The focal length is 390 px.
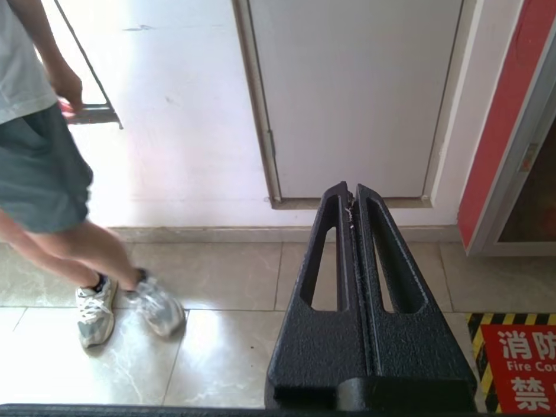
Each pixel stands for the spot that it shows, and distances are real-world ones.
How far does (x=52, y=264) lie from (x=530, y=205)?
1.403 m

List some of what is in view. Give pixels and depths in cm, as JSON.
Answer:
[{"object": "floor tiles", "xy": [56, 362], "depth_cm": 129.8}]

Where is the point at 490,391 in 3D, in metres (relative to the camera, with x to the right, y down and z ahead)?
(0.610, 0.528, 1.045)

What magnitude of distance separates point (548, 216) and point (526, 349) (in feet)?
1.363

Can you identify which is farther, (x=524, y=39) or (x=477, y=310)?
(x=477, y=310)

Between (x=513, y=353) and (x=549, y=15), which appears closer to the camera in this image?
(x=549, y=15)

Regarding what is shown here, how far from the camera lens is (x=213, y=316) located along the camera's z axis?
1.328m

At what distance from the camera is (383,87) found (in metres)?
1.036

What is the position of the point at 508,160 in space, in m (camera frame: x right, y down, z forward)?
(0.568, -0.118, 0.901)

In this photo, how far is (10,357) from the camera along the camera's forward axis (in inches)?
52.37

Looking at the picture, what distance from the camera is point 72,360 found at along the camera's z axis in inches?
50.94

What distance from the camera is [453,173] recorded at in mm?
1175

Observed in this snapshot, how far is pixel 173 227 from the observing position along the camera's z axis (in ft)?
4.978

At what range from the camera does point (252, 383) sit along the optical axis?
45.81 inches

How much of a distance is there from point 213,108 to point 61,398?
3.174 ft

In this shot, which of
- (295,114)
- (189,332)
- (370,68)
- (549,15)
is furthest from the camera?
(189,332)

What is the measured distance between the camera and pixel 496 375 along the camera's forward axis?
3.508ft

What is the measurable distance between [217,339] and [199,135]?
649mm
